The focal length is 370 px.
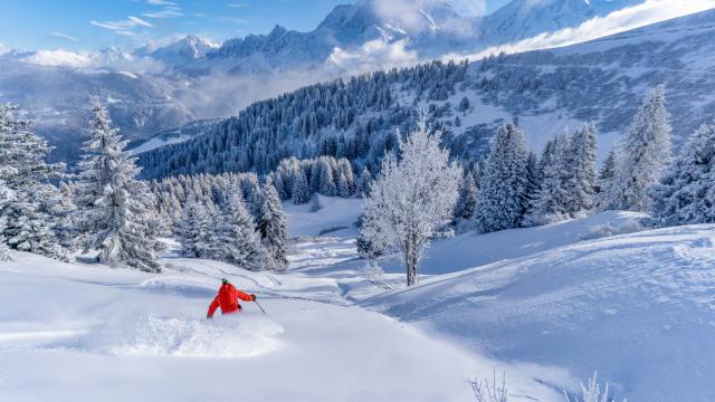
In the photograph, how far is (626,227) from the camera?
21422 millimetres

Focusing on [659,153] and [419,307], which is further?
[659,153]

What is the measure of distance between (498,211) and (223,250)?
28030 millimetres

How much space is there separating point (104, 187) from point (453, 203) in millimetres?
19105

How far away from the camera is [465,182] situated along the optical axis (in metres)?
59.1

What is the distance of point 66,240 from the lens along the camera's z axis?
21328mm

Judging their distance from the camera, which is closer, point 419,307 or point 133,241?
point 419,307

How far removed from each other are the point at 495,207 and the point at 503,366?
33.6 metres

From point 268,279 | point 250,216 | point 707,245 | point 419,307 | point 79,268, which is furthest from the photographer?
point 250,216

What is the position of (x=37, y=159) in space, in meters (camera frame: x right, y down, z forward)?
(-17.24, -2.26, 20.16)

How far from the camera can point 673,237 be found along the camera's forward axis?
376 inches

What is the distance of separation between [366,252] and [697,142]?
30.4m

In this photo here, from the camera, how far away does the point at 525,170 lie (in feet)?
129

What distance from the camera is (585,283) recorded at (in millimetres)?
8617

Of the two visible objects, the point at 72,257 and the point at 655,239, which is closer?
the point at 655,239

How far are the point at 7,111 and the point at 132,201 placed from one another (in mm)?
7050

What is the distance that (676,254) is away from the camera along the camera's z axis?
816 centimetres

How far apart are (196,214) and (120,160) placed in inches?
702

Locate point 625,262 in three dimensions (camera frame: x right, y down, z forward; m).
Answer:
(6.19, 1.44, 8.66)

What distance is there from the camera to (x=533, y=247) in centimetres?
2736

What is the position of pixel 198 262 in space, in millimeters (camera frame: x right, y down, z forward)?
(-12729, 4957, 29922)

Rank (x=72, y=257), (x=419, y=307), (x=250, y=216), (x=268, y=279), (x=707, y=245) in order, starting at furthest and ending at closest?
(x=250, y=216)
(x=268, y=279)
(x=72, y=257)
(x=419, y=307)
(x=707, y=245)

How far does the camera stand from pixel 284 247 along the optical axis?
142ft
